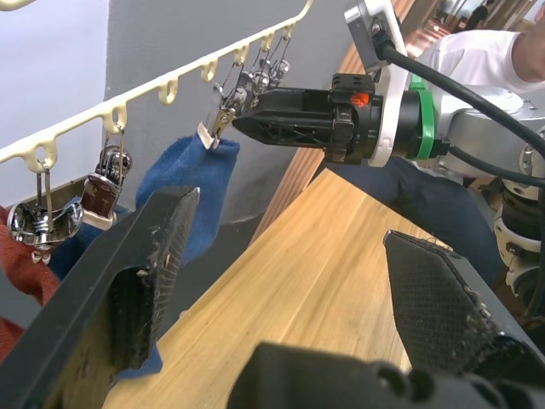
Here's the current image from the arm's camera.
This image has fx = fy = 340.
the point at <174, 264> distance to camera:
8 cm
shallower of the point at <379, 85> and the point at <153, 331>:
the point at <153, 331>
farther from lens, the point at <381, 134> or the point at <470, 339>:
the point at <381, 134>
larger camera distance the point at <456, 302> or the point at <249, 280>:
the point at <249, 280>
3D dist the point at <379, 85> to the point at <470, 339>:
18 cm
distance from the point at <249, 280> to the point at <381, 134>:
23 cm
